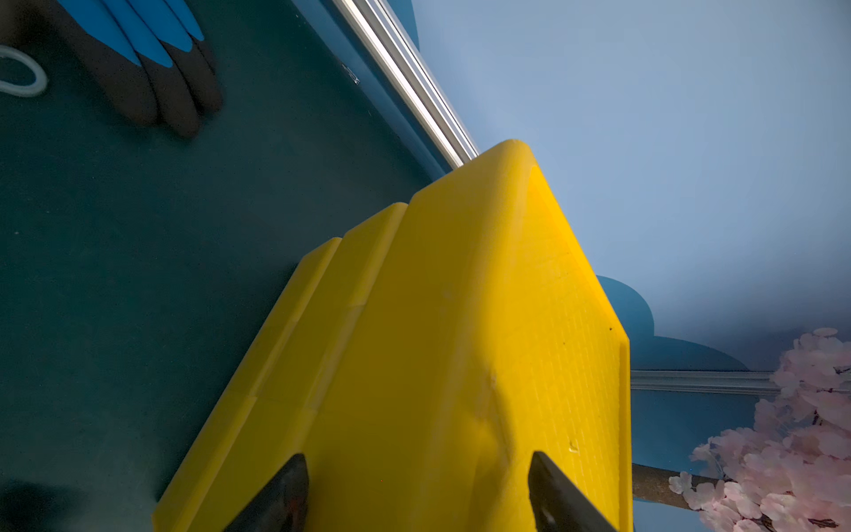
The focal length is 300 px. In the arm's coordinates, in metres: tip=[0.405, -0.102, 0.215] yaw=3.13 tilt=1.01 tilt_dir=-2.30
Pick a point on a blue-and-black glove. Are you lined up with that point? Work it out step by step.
Blue-and-black glove: pixel (152, 69)
Where the gripper would land if lowered vertically: (420, 453)
Offset right in the image ≈ -0.081 m
Offset up in the image ≈ 0.211 m
Image right, in the arm's axes = (cos(yaw), sin(yaw)) = (cos(3.13), sin(3.13)) = (-1.000, 0.012)
Image up, in the arm's axes = (-sin(yaw), cos(yaw)) = (-0.012, -1.000)
Move = offset right · image right + offset up · image up = -0.081 · (-1.000, 0.012) + 0.211 · (-0.012, -1.000) = (0.078, -0.212) m
New position = tip + move = (0.405, -0.102) + (0.078, -0.212) = (0.483, -0.314) m
Length of the move = √(0.078² + (-0.212)²) = 0.226 m
Lined up (within 0.02 m)? 0.226 ≥ 0.02, so no
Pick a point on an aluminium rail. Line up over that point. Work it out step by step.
Aluminium rail: pixel (404, 87)
Where the gripper would land if lowered vertically: (420, 453)
Offset right in the image ≈ 0.119 m (as if seen from straight overhead; perspective puts the point's pixel left of the landing spot)
Offset up in the image ≈ 0.311 m
Image right, in the arm's axes = (cos(yaw), sin(yaw)) = (cos(3.13), sin(3.13)) = (-1.000, 0.012)
Image up, in the arm's axes = (-sin(yaw), cos(yaw)) = (-0.012, -1.000)
Move = offset right · image right + offset up · image up = 0.119 · (-1.000, 0.012) + 0.311 · (-0.012, -1.000) = (-0.123, -0.310) m
New position = tip + move = (0.405, -0.102) + (-0.123, -0.310) = (0.282, -0.412) m
Length of the move = √((-0.123)² + (-0.310)²) = 0.334 m
Lined up already (within 0.02 m)? 0.334 ≥ 0.02, so no
